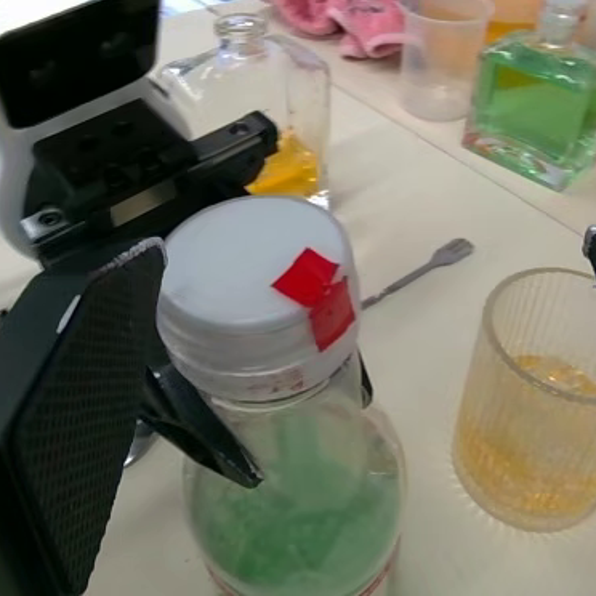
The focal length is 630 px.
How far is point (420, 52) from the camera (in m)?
0.508
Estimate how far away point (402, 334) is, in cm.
34.8
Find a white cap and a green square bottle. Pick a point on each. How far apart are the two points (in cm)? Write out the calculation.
White cap: at (239, 338), depth ≈ 10.8 cm
Green square bottle: at (545, 90), depth ≈ 43.3 cm
Offset across the image ≈ 19.9 cm
Depth offset = 43.3 - 10.8 = 32.5 cm
Straight-line distance = √(offset across the image² + depth offset²) = √(19.9² + 32.5²) = 38.1 cm
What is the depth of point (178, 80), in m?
0.346
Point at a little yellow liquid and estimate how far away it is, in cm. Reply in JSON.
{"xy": [292, 172], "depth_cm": 38.6}
